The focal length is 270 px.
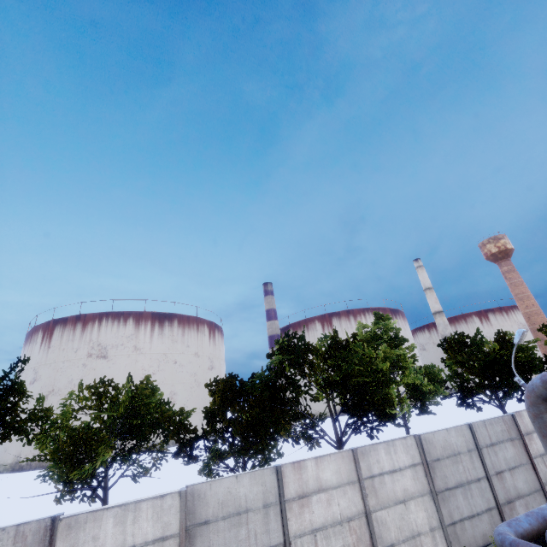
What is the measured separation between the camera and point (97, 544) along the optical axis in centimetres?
657

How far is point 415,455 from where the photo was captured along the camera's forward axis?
1041cm

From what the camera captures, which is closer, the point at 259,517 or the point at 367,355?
the point at 259,517

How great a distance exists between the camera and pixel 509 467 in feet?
37.6

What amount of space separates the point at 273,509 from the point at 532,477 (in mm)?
11653

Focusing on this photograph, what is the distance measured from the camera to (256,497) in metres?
8.20

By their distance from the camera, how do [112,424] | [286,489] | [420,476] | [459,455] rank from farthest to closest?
[112,424], [459,455], [420,476], [286,489]

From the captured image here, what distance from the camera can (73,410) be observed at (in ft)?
46.5

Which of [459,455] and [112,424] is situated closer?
[459,455]

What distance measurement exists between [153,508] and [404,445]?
880cm

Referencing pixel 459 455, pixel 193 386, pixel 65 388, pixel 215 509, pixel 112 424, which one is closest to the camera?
pixel 215 509

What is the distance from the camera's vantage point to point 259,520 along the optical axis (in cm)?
796

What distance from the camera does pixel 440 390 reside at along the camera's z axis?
57.0 ft

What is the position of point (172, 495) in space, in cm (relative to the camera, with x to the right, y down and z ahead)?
(-274, 600, 740)

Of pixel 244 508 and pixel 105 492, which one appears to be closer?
pixel 244 508

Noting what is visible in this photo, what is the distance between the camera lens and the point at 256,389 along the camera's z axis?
39.6 ft

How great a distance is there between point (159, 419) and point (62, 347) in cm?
6495

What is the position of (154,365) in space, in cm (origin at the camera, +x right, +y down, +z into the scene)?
(-2831, 2181, 6494)

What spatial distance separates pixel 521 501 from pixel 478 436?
2694 mm

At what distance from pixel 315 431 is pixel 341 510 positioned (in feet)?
13.9

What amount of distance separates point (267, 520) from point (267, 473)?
3.64 ft

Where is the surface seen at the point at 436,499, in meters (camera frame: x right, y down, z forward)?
(5.88, 8.16, 9.88)

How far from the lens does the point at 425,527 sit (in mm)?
9375
